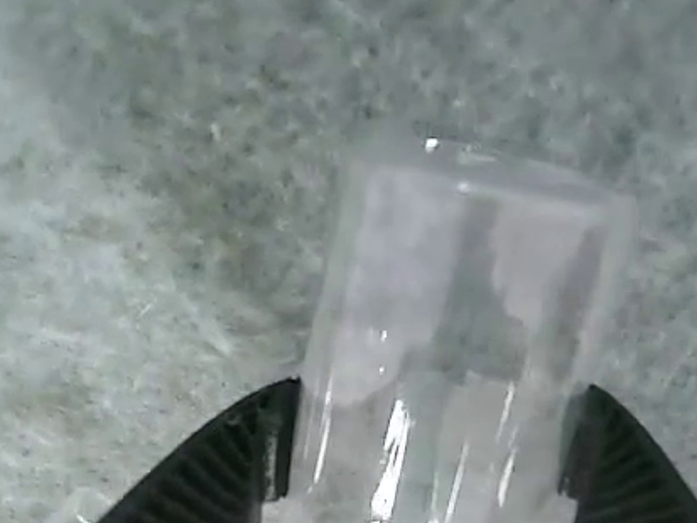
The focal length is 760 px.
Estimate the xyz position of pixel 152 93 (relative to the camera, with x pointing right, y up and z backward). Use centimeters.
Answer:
(-3.2, 2.8, -13.0)

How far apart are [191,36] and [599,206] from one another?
0.232ft

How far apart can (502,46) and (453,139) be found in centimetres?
1.6

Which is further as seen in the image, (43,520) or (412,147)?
(43,520)

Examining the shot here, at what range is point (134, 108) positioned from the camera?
0.431ft

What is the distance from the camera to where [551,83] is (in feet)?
0.386

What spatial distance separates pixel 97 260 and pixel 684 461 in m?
0.116

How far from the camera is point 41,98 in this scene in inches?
5.27

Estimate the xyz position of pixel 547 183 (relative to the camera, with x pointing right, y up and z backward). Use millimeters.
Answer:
(31, 12, -119)

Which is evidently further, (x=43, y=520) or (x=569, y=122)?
(x=43, y=520)

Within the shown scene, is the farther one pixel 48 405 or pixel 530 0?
pixel 48 405

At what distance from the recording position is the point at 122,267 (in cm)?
14.5

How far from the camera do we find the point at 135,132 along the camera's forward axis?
0.133 meters

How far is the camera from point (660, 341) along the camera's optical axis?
0.131 metres

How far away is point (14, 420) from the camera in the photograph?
0.166m

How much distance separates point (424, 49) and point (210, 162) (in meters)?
0.041

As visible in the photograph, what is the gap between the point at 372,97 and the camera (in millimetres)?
124

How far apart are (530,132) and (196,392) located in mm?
82

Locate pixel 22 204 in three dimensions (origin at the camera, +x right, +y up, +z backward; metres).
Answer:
(-0.059, 0.010, -0.143)

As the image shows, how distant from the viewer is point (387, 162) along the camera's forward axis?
12.5 centimetres

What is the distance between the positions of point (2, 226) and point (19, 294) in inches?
0.55
